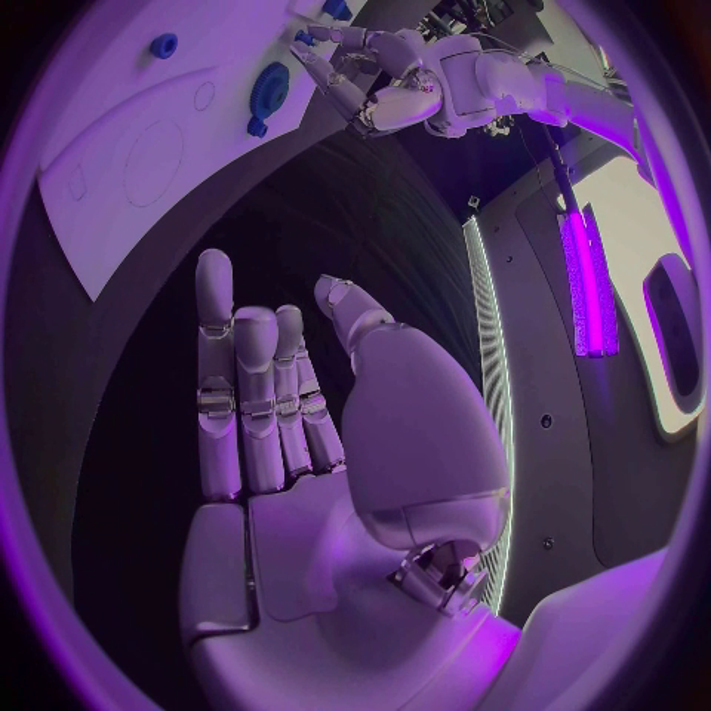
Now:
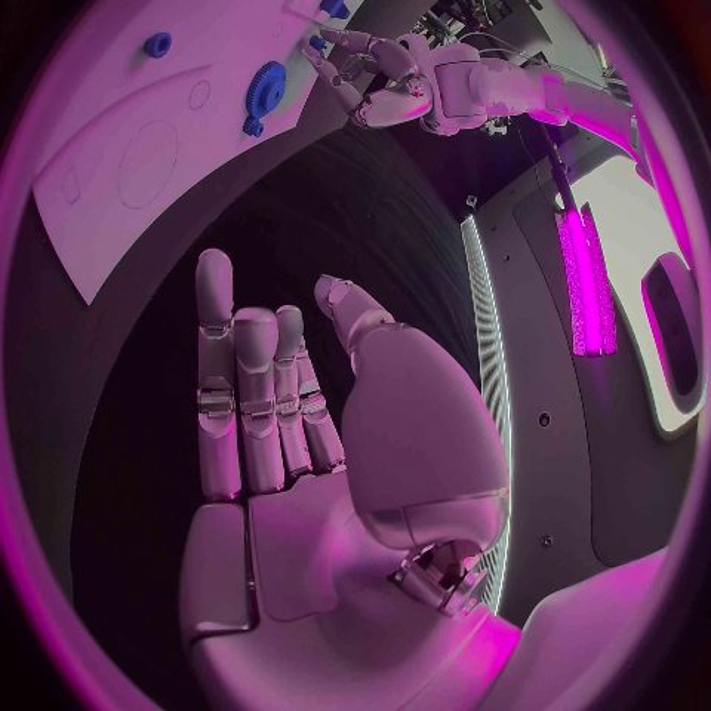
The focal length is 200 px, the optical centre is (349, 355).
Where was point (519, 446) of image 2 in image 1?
[520, 447]
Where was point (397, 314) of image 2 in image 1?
[398, 314]
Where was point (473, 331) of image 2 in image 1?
[474, 329]
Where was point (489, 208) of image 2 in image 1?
[491, 209]
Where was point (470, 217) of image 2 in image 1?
[472, 218]
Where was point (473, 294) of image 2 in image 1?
[474, 294]
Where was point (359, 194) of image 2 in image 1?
[361, 195]
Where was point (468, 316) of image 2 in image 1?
[470, 316]
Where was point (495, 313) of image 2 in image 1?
[496, 310]
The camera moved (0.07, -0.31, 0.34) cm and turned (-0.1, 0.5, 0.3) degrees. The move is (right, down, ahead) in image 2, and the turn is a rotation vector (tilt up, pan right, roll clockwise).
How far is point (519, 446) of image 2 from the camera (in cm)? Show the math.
Same point in image 1: (520, 447)
Lens distortion: too large to triangulate
Depth by eye: about 109.8 cm
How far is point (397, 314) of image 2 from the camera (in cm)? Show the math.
Same point in image 1: (398, 314)
Lens distortion: too large to triangulate
Depth by eye: about 105.5 cm
